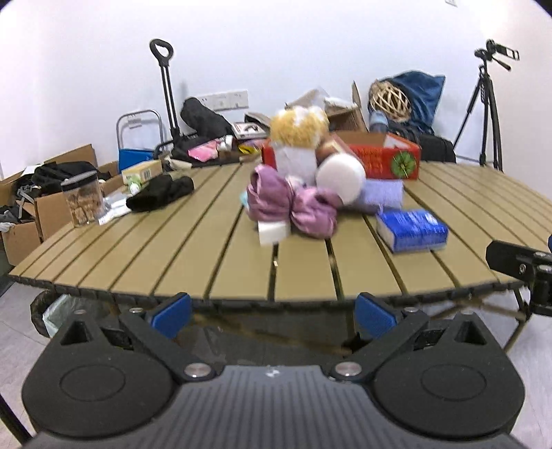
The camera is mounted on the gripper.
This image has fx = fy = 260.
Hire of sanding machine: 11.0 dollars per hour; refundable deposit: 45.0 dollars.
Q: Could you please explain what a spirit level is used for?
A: A spirit level is used to check whether a surface is perfectly horizontal or vertical.
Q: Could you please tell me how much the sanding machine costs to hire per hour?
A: Hiring the sanding machine costs 11.0 dollars per hour.
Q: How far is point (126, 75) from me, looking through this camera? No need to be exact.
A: ~106 centimeters
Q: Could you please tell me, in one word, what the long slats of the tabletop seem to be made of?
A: Wood
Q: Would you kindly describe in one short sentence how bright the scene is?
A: The scene is brightly and fairly evenly lit.
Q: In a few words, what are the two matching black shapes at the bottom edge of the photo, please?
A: The gripper's fingers or jaws
